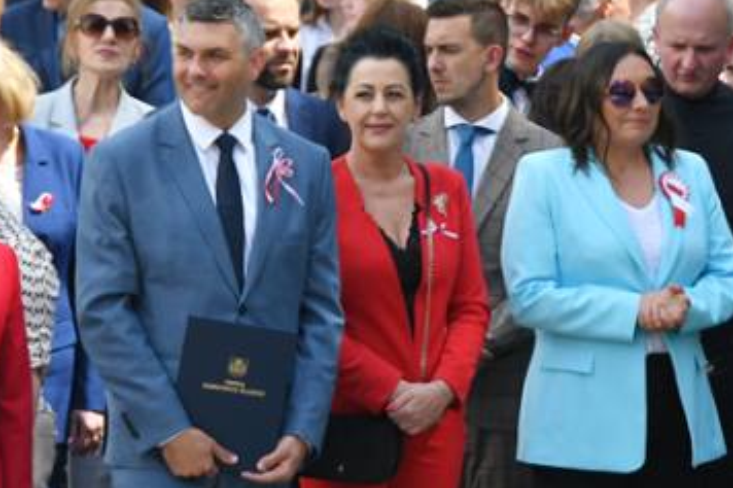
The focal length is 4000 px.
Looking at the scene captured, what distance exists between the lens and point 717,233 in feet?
41.3

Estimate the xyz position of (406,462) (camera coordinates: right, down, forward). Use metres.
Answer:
(0.12, 0.67, 12.29)

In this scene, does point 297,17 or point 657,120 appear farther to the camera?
point 297,17

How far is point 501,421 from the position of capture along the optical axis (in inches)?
523

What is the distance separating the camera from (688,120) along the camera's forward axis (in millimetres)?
13885

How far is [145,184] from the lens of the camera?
11388mm

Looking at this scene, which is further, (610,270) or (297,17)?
(297,17)

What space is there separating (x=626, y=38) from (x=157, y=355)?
296 centimetres

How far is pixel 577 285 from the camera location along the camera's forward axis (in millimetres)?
12311

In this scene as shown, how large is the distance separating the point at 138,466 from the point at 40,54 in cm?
641

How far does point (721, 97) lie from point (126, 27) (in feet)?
7.77

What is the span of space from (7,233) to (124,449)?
5.16ft

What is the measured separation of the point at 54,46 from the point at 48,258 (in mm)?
4675

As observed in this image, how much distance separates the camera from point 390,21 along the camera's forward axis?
15679 millimetres

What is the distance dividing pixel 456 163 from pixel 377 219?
1.22 metres

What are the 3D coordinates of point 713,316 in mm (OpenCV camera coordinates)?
(1053, 219, 12127)

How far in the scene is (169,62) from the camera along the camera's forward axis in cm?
1671

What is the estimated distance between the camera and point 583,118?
12.5 meters

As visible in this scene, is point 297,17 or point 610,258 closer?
point 610,258

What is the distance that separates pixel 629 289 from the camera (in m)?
12.3

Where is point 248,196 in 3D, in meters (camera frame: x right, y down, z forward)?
(-0.34, -0.14, 11.61)
